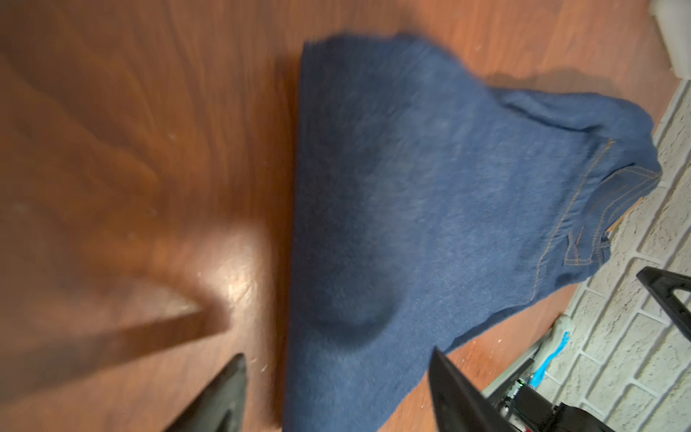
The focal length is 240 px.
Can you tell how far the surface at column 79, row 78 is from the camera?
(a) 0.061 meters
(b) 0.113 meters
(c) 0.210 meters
a

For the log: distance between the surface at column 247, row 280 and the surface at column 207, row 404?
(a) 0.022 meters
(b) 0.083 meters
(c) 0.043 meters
c

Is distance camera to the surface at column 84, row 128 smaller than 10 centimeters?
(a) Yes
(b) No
a

